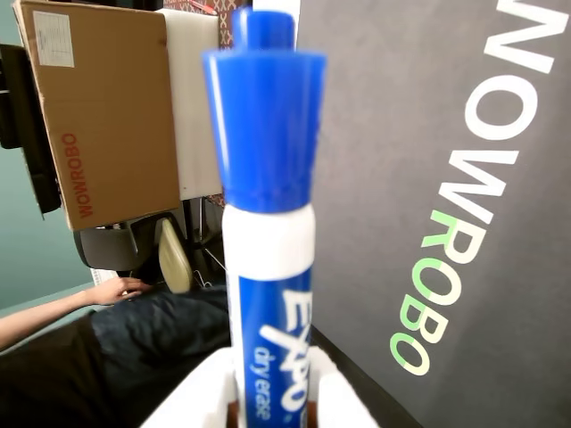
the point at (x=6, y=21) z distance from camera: 158cm.
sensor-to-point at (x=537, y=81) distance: 18cm.
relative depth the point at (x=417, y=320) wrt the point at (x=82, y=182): -41cm.
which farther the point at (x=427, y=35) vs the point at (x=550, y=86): The point at (x=427, y=35).
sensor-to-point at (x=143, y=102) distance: 68cm.
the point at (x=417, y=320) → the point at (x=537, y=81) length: 20cm.
